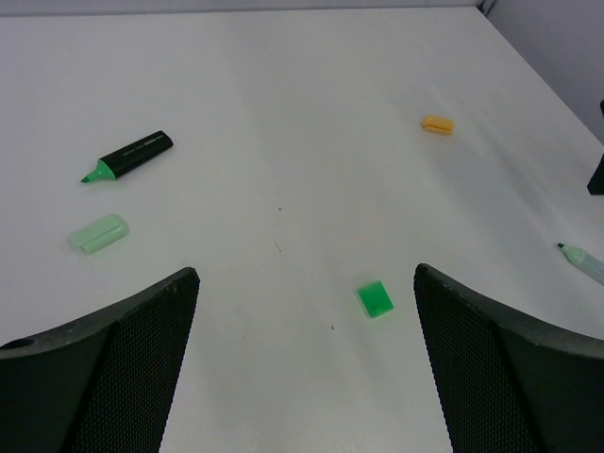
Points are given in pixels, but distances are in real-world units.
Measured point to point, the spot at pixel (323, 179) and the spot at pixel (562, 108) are 48 centimeters apart.
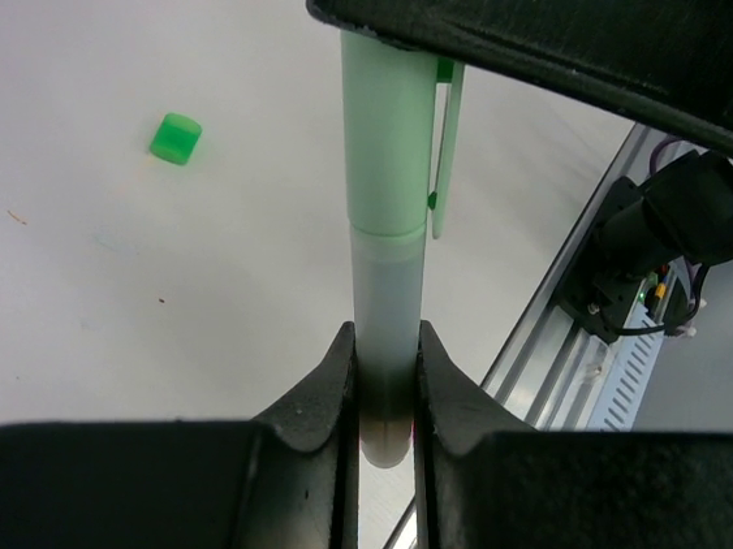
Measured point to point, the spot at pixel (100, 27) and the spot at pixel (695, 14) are 43 centimeters apart.
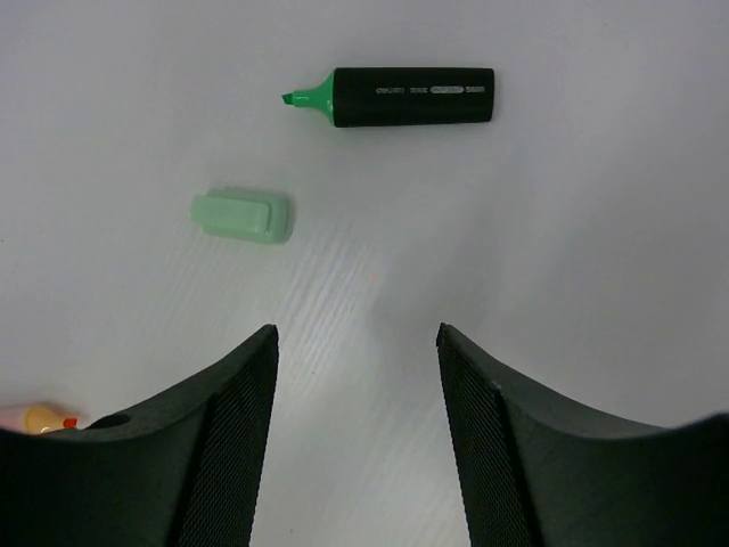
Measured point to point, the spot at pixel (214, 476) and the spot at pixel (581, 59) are 22 centimeters apart.
